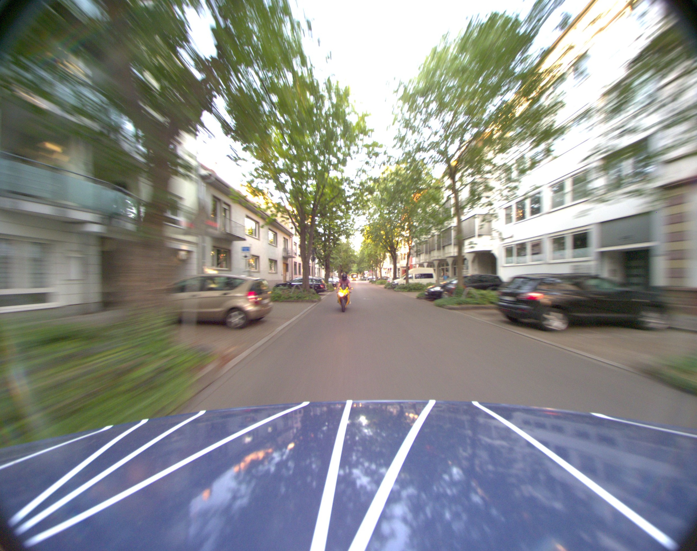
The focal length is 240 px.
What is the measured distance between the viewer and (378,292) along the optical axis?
79.9ft

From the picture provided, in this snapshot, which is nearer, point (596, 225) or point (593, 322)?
point (593, 322)

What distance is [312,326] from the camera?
327 inches

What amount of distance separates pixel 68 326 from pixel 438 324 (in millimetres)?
10953

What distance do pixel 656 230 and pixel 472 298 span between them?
6656 millimetres

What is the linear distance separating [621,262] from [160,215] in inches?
655

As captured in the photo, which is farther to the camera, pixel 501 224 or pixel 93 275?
pixel 501 224

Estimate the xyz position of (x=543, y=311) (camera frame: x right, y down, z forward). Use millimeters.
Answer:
(5293, 898, 6685)

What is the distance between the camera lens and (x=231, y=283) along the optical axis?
718 centimetres

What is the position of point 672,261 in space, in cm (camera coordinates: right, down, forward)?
(1108, -57, 841)

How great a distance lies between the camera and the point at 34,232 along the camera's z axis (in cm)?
677

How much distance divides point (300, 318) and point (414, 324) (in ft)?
14.8

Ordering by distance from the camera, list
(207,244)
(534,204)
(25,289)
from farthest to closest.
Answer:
(534,204) > (25,289) > (207,244)

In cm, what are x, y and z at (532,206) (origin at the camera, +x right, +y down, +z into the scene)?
(1304, -514, 1751)

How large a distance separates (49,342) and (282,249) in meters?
28.4

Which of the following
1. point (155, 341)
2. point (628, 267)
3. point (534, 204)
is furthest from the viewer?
point (534, 204)

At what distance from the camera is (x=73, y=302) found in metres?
7.70

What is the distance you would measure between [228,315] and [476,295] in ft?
36.9

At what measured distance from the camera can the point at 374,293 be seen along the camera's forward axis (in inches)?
858

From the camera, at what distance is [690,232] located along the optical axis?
315 inches

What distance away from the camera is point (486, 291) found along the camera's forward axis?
14.1m

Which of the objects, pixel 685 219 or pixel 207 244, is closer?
pixel 207 244

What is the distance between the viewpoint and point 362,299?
1702 cm
